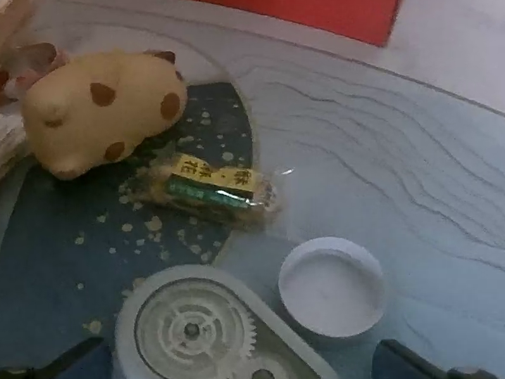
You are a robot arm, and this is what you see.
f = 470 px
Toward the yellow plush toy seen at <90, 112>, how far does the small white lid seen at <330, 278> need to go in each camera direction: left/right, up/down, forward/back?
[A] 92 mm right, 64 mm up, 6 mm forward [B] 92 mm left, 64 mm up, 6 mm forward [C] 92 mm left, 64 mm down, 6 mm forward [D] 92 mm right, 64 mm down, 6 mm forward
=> [B] 92 mm left, 64 mm up, 6 mm forward
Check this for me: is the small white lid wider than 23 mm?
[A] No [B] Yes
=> [B] Yes
